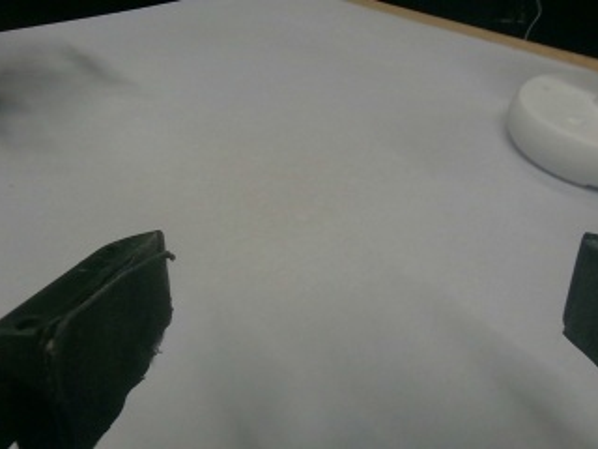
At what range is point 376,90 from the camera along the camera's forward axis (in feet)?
1.097

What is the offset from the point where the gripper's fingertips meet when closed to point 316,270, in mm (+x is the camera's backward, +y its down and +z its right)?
(-80, 15, -7)

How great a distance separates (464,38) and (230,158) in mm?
319

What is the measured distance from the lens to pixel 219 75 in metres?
0.364

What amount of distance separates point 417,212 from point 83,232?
0.582 ft

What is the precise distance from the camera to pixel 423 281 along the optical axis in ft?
0.603

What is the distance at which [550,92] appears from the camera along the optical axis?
0.259 m

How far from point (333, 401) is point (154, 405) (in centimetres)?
6.4

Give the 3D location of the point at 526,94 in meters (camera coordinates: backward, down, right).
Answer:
(-0.260, -0.086, 0.151)

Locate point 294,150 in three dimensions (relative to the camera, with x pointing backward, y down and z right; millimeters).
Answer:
(-270, -49, -3)

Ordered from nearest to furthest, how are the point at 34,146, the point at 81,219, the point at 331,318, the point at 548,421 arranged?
the point at 548,421 < the point at 331,318 < the point at 81,219 < the point at 34,146

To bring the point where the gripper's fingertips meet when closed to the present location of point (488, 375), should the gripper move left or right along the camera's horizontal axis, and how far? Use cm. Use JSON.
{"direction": "right", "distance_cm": 5.6}

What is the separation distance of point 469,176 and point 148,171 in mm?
198

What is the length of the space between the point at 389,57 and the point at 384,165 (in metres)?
0.188

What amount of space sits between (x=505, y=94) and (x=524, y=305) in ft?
0.730

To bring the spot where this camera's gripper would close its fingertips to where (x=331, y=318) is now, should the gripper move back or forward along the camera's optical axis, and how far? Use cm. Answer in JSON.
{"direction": "forward", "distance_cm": 6.0}

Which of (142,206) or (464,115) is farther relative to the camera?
(464,115)

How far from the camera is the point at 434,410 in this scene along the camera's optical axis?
14.0 cm

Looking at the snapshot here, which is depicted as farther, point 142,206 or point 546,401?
point 142,206

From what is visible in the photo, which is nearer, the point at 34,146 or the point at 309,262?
the point at 309,262

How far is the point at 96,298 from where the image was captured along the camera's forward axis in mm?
66

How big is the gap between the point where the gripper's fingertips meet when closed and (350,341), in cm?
6.6

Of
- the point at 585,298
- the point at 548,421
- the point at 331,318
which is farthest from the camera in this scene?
the point at 331,318

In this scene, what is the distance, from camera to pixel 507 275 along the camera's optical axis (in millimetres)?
184

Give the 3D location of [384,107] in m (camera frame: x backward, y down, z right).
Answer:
(-0.312, -0.091, 0.066)

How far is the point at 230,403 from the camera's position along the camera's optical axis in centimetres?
14.7

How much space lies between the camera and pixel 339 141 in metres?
0.278
